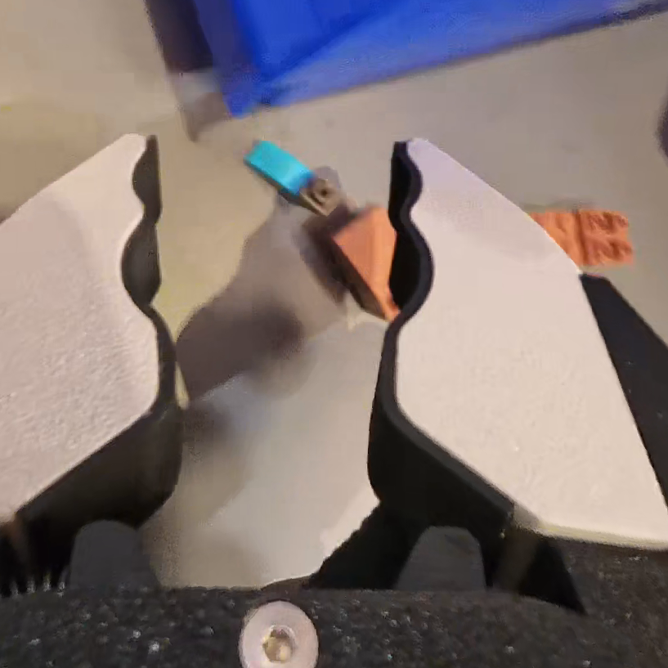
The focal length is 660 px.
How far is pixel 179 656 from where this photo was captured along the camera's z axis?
0.180 feet

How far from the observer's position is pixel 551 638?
0.059m

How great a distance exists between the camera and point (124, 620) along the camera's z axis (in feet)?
0.184

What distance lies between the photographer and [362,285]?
166 mm

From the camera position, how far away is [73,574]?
0.062m

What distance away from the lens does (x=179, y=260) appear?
158 mm

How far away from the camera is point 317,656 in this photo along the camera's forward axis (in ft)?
0.186
